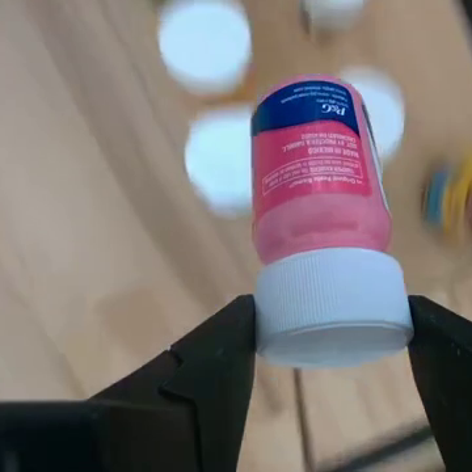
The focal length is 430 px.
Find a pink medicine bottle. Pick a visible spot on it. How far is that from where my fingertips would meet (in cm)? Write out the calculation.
Where the fingertips would meet: pixel (337, 311), depth ≈ 10.9 cm
Pink medicine bottle: pixel (332, 307), depth ≈ 8.7 cm
Ahead = object depth - fingertip depth = 8.7 - 10.9 = -2.2 cm
Right of the fingertips ≈ -0.3 cm
Down from the fingertips ≈ -0.4 cm
Straight-line distance = √(ahead² + right² + down²) = √((-2.2)² + (-0.3)² + (-0.4)²) = 2.3 cm
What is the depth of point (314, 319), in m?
0.086
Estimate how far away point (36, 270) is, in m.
0.325
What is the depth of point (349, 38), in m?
0.279
